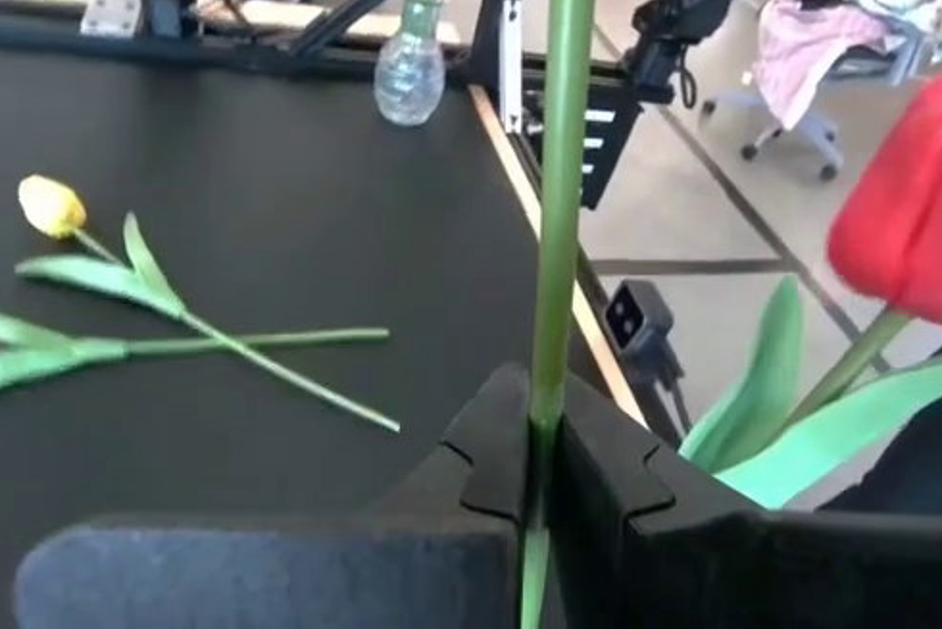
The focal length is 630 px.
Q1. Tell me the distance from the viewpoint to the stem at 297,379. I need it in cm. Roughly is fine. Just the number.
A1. 41

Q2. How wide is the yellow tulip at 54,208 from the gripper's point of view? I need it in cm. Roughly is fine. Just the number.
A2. 4

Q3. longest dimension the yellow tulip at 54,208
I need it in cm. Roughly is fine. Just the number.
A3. 5

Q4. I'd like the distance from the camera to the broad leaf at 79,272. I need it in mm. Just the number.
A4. 420

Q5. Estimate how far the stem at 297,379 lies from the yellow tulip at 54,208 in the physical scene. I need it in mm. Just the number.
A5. 219

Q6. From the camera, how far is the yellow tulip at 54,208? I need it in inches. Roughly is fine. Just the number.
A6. 17

